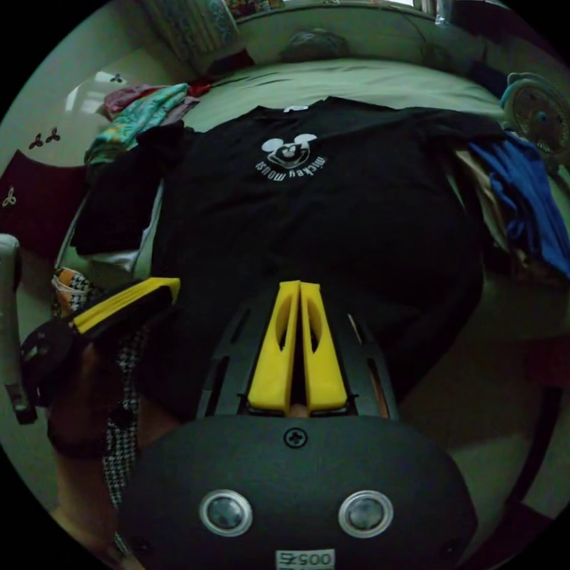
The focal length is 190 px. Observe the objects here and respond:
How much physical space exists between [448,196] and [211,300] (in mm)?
372

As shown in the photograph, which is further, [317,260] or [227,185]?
[227,185]

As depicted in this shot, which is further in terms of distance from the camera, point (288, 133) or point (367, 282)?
point (288, 133)

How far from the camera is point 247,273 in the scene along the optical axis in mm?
259

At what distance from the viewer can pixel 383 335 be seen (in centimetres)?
18.7

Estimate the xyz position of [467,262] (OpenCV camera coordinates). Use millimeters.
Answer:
(224, -31, 173)

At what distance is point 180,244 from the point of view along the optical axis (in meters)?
0.316

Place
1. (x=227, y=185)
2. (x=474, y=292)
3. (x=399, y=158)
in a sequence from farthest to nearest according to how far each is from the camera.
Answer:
(x=227, y=185) → (x=399, y=158) → (x=474, y=292)

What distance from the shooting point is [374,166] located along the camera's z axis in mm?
253

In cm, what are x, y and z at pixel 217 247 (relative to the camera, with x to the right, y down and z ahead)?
(-10.4, -5.8, 28.7)

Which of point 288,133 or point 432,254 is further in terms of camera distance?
point 288,133

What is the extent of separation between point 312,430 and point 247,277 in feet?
0.741

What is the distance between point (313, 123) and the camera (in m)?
0.327

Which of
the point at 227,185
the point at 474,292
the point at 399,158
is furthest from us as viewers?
the point at 227,185

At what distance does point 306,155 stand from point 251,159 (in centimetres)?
10.6

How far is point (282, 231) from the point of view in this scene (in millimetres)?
261

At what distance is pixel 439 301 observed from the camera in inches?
7.01

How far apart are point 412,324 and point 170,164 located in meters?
0.573

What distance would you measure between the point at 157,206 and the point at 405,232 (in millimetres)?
481

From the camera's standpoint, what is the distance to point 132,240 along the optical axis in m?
0.354

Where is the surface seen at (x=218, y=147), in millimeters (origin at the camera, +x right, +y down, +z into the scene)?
(-157, -313, 372)

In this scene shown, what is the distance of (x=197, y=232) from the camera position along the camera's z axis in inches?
12.14

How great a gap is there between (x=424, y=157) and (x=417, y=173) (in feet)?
0.157
